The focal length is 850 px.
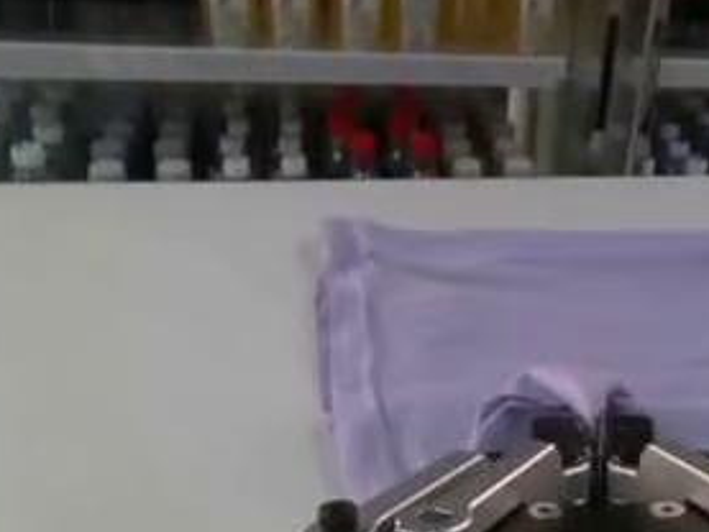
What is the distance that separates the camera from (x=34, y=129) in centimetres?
111.1

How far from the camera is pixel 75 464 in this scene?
0.326 m

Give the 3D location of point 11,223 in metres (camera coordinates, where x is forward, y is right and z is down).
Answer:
(0.475, -0.170, -0.022)

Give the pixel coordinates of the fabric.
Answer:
(549, 392)

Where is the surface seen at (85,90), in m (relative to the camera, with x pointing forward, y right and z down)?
(1.210, -0.347, -0.235)

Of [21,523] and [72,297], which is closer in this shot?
[21,523]

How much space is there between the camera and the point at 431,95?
4.039 feet

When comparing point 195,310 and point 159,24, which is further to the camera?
point 159,24

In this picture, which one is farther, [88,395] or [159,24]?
[159,24]

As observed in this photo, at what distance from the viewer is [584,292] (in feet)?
1.379

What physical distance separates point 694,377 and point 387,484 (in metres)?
0.149

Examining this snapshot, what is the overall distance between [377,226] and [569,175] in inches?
25.87

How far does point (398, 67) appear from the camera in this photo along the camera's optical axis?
3.275ft

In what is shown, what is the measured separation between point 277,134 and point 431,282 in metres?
0.794

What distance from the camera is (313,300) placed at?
41.4cm

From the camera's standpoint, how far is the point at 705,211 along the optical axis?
502 millimetres

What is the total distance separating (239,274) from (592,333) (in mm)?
174

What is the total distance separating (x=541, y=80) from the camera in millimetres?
1013
